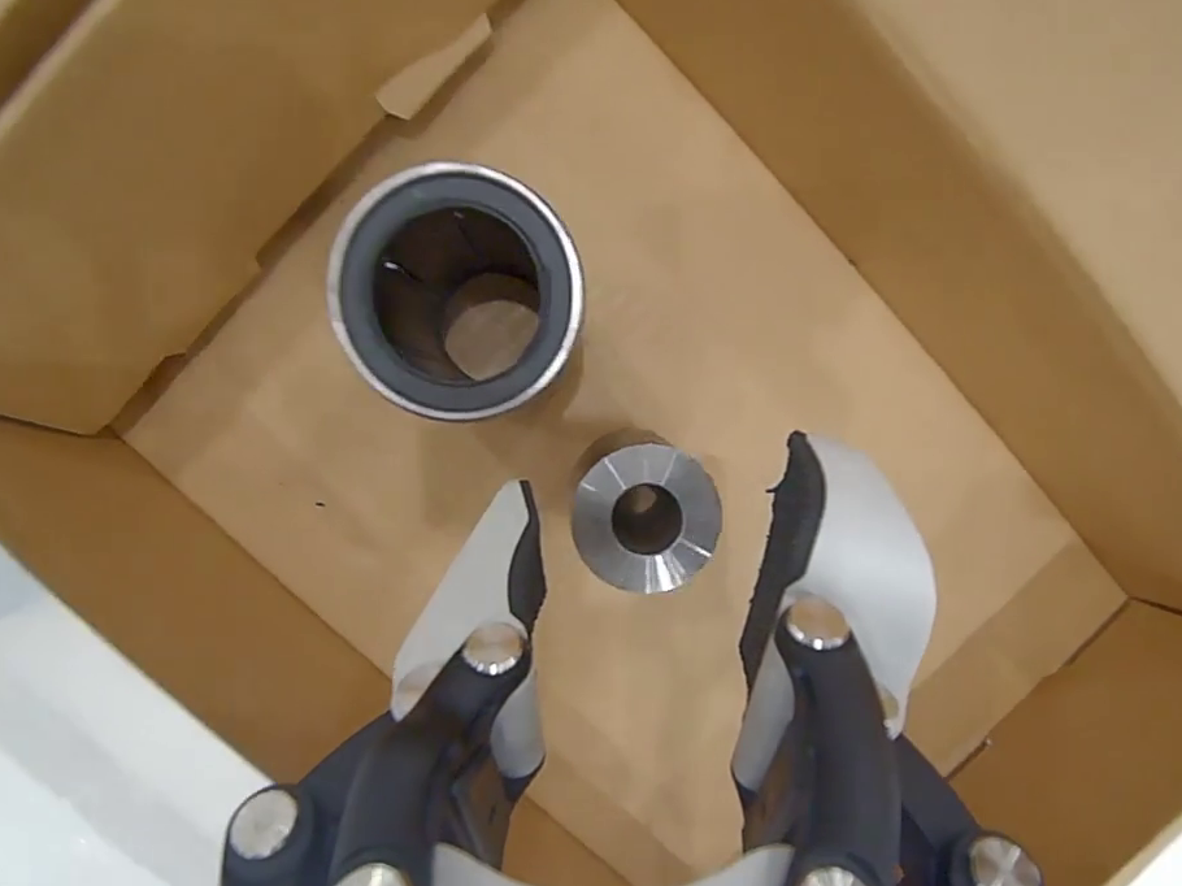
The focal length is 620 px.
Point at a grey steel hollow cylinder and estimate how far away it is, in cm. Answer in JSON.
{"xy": [481, 342], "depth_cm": 18.9}
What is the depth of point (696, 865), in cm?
21.7
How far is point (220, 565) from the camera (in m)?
0.181
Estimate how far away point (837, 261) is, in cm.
19.3
